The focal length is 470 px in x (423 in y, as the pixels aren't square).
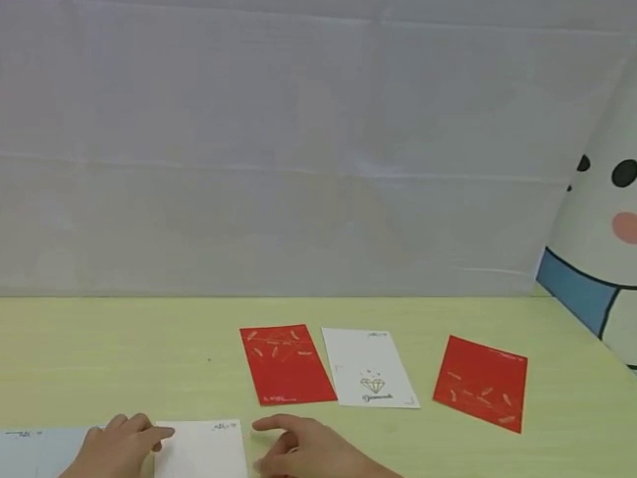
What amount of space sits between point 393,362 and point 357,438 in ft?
0.47

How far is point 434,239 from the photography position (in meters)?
0.74

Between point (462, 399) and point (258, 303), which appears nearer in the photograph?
point (462, 399)

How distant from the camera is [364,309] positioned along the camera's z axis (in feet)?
2.34

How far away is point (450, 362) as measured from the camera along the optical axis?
25.37 inches

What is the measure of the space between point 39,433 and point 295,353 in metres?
0.32

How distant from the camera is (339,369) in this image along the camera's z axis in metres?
0.60

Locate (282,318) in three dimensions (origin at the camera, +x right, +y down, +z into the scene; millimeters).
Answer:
(-49, 124, 662)

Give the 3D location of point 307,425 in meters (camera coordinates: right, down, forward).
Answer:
(-0.009, 0.196, 0.442)

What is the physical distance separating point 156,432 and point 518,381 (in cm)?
45.1

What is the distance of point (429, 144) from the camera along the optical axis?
0.69 metres

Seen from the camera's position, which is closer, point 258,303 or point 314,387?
point 314,387

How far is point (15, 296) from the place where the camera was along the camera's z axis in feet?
1.90

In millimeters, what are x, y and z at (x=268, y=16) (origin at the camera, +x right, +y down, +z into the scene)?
(-57, -269, 539)

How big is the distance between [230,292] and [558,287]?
48.3cm

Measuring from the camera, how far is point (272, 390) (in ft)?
1.80

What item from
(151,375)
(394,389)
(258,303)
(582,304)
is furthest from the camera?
(582,304)

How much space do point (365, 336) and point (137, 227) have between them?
348mm

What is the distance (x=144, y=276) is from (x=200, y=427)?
0.806 feet

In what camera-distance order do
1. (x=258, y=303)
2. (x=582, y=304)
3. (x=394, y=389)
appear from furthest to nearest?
(x=582, y=304)
(x=258, y=303)
(x=394, y=389)

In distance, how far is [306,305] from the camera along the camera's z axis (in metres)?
0.69

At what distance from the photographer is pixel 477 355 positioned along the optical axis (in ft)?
2.19
